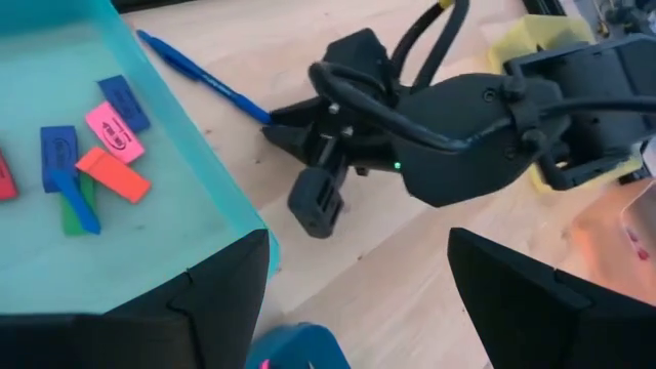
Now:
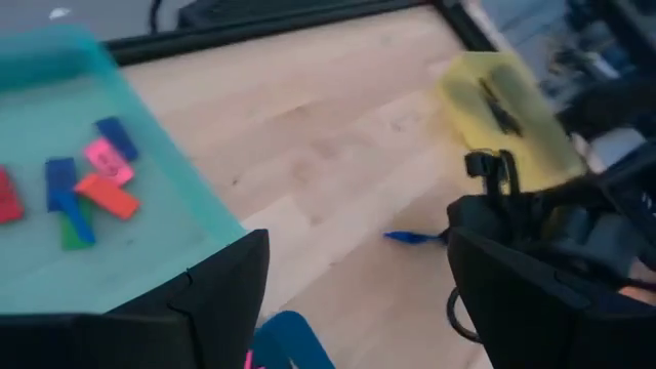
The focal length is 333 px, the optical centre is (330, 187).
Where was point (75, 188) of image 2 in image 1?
[75, 165]
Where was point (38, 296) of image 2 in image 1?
[39, 288]
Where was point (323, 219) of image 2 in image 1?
[352, 207]
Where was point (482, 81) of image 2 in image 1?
[539, 47]
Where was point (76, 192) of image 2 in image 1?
[77, 170]
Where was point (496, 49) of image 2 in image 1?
[563, 13]
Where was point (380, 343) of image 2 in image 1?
[403, 344]
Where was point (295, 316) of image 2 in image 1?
[323, 330]
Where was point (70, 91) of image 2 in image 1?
[67, 42]
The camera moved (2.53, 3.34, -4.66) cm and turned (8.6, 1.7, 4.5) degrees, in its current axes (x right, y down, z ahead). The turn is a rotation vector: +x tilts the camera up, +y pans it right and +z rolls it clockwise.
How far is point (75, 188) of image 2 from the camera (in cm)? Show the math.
Match in image 1: (75, 165)
Lens distortion: small
With the camera's turn undone = (75, 165) rotated by (-8.6, -1.7, -4.5) degrees = (58, 236)
Parallax in y = 236 − 188 = 48 px
Pixels from centre = 236 − 187 = 49 px
Depth = (focal length × move down − pixels from centre × move ahead) / parallax = (333 × 3.34 − 49 × (-4.66)) / 48 = (1112.22 − (-228.34)) / 48 = 1340.56 / 48 = 27.9 cm
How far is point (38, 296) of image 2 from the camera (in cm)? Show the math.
Match in image 1: (39, 288)
Lens distortion: small
With the camera's turn undone = (39, 288) rotated by (-8.6, -1.7, -4.5) degrees = (12, 375)
Parallax in y = 375 − 296 = 79 px
Pixels from centre = 375 − 187 = 188 px
Depth = (focal length × move down − pixels from centre × move ahead) / parallax = (333 × 3.34 − 188 × (-4.66)) / 79 = (1112.22 − (-876.08)) / 79 = 1988.3 / 79 = 25.2 cm
